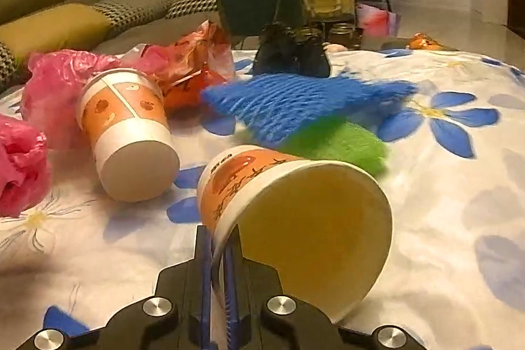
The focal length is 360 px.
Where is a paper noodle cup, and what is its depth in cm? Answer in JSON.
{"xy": [120, 106], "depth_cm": 22.8}
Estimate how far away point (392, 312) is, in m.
0.123
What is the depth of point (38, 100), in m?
0.253
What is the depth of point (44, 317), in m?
0.156
